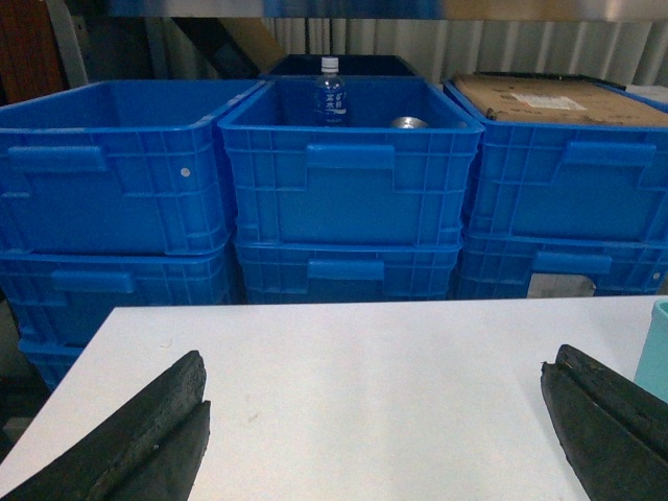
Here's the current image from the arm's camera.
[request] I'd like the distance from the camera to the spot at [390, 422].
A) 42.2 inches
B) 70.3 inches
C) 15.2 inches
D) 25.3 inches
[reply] C
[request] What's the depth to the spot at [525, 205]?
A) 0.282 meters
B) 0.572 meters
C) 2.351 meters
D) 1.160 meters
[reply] B
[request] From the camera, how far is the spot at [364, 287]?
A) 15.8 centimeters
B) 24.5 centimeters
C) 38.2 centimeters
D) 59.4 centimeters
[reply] D
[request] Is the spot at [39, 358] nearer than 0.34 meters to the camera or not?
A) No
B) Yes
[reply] A
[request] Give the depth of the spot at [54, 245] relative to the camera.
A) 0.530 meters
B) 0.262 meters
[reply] A
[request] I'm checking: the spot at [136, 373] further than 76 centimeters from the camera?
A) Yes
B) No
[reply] B
